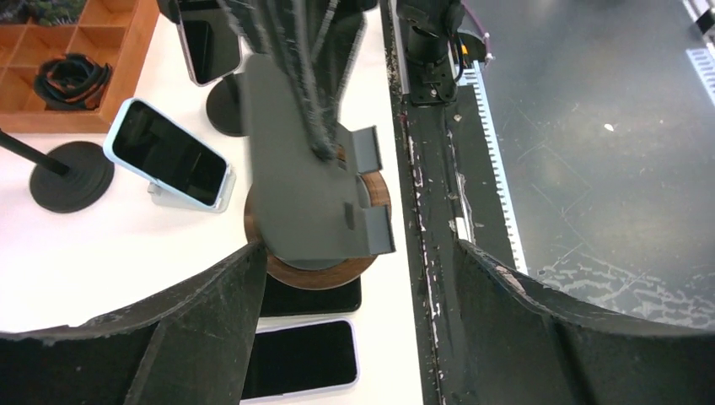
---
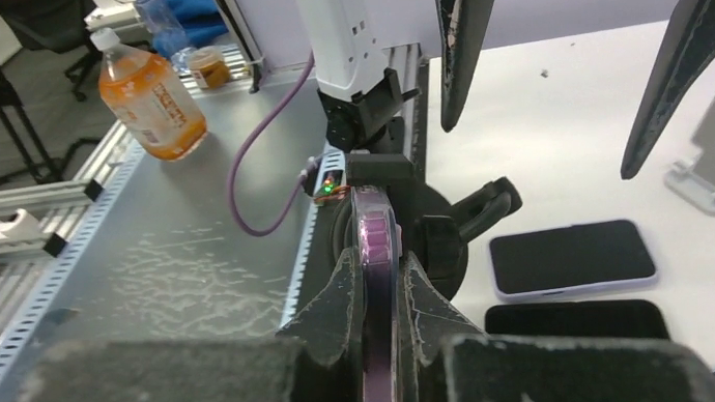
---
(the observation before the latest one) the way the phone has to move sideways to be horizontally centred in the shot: right.
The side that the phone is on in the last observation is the right.
